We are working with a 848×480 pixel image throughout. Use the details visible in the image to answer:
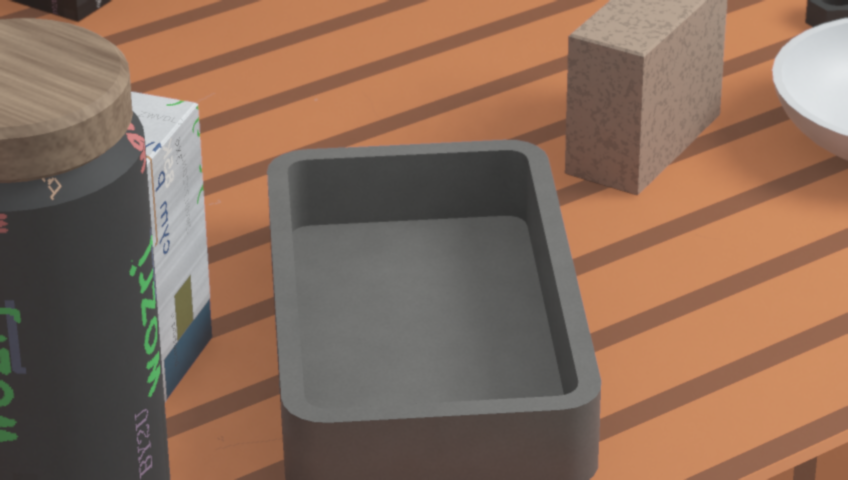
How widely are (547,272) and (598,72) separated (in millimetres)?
86

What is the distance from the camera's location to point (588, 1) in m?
0.980

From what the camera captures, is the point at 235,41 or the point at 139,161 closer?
the point at 139,161

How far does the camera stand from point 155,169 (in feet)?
2.394

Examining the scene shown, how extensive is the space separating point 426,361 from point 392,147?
0.087 meters

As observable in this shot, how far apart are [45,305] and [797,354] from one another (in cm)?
26.0

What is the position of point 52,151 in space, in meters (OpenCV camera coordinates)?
(-0.086, -0.020, 0.607)

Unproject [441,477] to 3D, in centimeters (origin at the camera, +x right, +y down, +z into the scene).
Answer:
(0.5, 6.6, 72.7)

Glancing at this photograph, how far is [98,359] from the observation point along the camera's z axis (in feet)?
2.099

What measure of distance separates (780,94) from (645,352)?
129 mm

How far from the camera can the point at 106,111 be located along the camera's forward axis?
2.013ft

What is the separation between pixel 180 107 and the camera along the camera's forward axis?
74.8 cm

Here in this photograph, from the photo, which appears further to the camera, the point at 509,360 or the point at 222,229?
the point at 222,229

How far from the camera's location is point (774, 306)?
2.653 ft

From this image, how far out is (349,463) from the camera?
72.2 centimetres

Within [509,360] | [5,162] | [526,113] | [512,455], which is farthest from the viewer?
[526,113]

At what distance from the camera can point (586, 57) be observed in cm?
84.7
